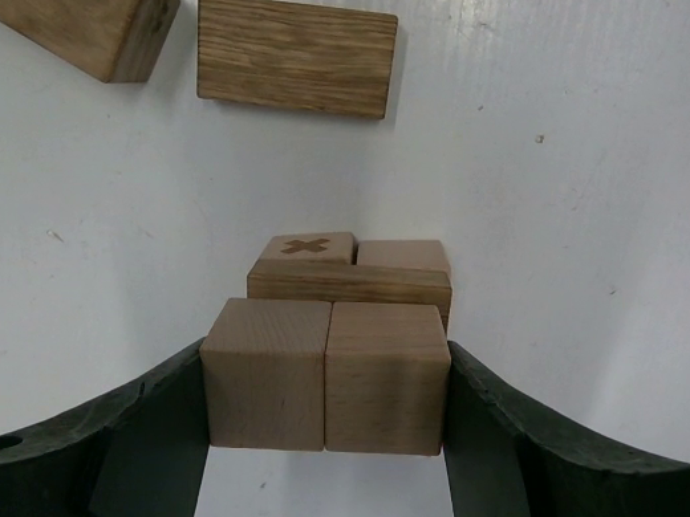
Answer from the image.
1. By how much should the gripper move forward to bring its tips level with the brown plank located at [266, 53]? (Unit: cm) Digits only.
7.2
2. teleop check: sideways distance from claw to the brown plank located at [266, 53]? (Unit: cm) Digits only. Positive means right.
-1.9
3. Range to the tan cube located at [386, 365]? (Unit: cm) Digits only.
12.4
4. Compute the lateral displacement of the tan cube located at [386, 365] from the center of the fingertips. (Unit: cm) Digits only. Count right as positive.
+1.5
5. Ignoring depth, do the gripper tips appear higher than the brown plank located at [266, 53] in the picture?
no
